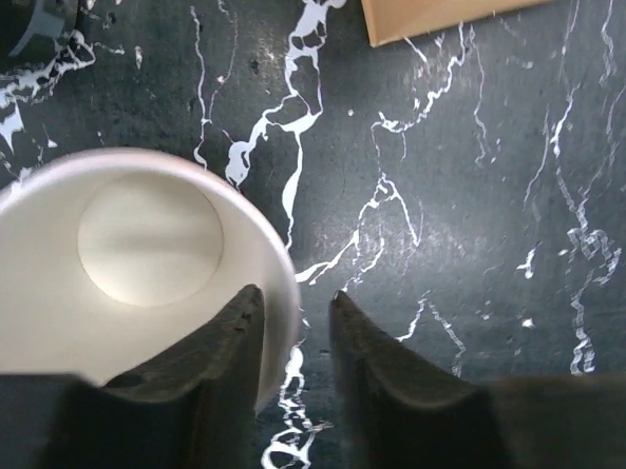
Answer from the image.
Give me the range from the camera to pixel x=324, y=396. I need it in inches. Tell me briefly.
The distance from the camera to pixel x=324, y=396 is 9.9 inches.
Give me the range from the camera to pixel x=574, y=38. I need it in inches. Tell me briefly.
The distance from the camera to pixel x=574, y=38 is 8.6 inches.
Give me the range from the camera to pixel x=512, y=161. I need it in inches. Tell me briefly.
The distance from the camera to pixel x=512, y=161 is 9.1 inches.
